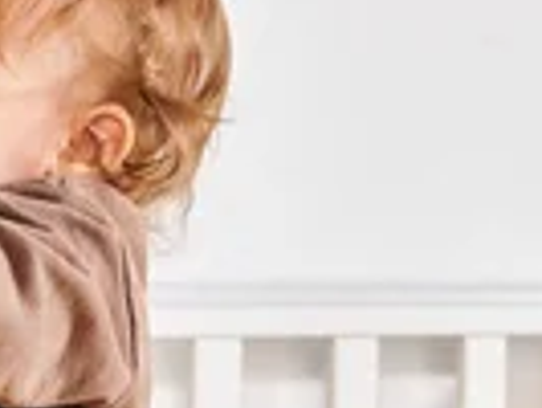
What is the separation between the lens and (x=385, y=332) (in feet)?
5.06

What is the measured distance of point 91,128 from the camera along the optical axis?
1141mm

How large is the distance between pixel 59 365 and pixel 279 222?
0.65 m

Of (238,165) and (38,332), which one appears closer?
(38,332)

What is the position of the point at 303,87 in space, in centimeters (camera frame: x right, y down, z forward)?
(2, -7, 162)

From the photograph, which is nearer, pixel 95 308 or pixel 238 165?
pixel 95 308

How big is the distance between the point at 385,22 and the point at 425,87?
50 mm

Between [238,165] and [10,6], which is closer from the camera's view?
[10,6]

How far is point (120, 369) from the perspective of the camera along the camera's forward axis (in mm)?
1004

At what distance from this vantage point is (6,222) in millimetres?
958

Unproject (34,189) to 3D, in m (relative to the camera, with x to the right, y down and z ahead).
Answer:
(-0.09, -0.01, 1.07)

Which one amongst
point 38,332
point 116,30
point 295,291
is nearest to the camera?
point 38,332

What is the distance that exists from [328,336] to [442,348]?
13cm

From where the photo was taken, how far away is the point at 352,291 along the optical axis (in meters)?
1.53

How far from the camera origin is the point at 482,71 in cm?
169

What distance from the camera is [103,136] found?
3.75 feet

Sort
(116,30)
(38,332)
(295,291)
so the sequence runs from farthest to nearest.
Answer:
(295,291) > (116,30) > (38,332)

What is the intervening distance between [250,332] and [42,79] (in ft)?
1.35

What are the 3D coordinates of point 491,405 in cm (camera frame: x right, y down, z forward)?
(13, 12, 160)

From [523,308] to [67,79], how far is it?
53 cm

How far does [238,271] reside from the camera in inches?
62.9

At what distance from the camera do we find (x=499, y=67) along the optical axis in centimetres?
169

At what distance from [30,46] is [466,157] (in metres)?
0.61
